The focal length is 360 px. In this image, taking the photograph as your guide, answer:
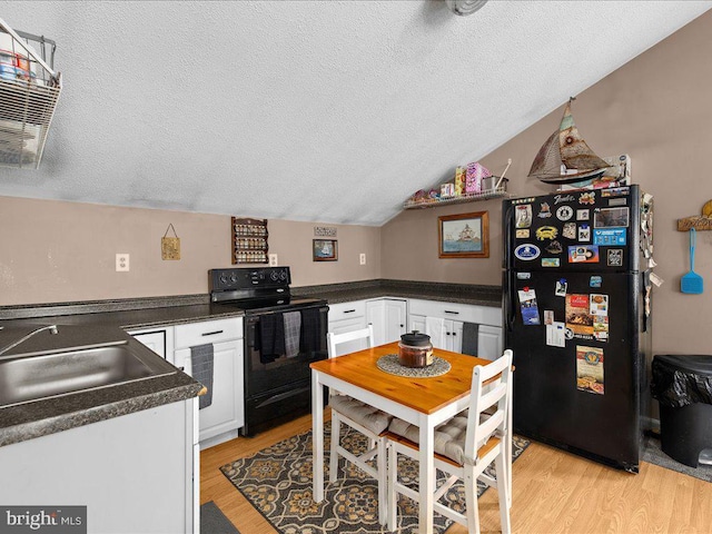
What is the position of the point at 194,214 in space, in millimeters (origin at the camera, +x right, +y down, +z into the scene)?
(-1301, -425, 2896)

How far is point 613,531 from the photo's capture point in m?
1.67

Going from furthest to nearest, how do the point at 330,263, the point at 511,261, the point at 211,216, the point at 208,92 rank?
1. the point at 330,263
2. the point at 211,216
3. the point at 511,261
4. the point at 208,92

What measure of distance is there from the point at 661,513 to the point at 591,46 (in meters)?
2.73

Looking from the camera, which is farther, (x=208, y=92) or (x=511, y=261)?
(x=511, y=261)

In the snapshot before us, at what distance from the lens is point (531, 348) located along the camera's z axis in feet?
7.88

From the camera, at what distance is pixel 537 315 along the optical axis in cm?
236

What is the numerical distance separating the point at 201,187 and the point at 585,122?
2994 mm

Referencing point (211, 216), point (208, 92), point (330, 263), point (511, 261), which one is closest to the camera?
point (208, 92)

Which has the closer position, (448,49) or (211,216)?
(448,49)

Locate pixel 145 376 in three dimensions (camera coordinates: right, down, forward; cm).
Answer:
(-67, 35, 115)

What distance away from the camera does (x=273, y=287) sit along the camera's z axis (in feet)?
10.8

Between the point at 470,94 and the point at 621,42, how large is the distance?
1.07 meters

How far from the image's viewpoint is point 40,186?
2.19 m

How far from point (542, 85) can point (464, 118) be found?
58 centimetres

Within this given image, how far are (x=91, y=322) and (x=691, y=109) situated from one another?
4.09 meters

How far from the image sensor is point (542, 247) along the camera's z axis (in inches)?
91.5

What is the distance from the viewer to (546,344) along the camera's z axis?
233cm

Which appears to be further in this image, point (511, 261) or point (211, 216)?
point (211, 216)

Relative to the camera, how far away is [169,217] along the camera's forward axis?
277 centimetres

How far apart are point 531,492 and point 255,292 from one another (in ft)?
7.91

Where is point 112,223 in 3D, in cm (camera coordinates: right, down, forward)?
(-171, -31, 253)

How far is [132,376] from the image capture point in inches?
49.9
